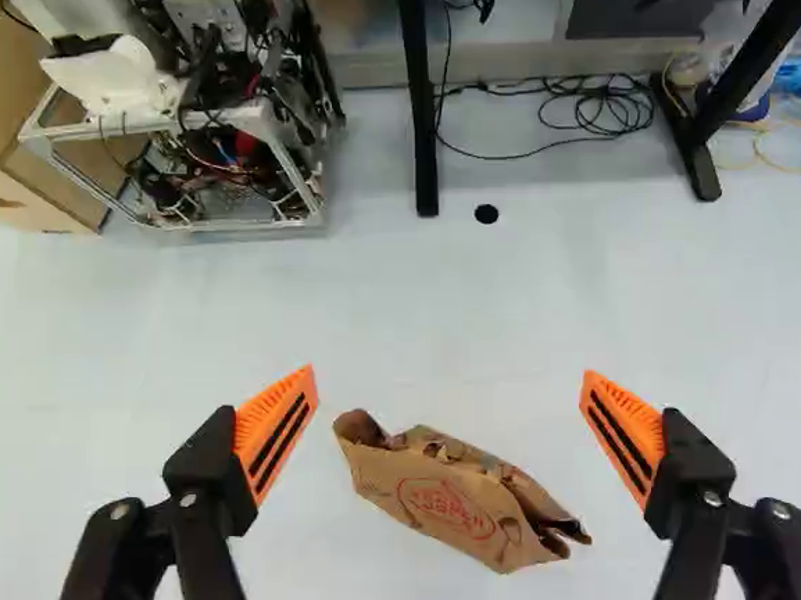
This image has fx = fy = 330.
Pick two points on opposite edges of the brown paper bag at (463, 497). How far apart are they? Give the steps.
True span ≈ 36.2 cm
Opposite edges: (335, 432), (569, 551)
Span in the image = sqrt((569 - 335)^2 + (551 - 432)^2) = 263 px
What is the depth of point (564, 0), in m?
1.005
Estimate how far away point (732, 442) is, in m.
0.771
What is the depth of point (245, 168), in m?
0.829
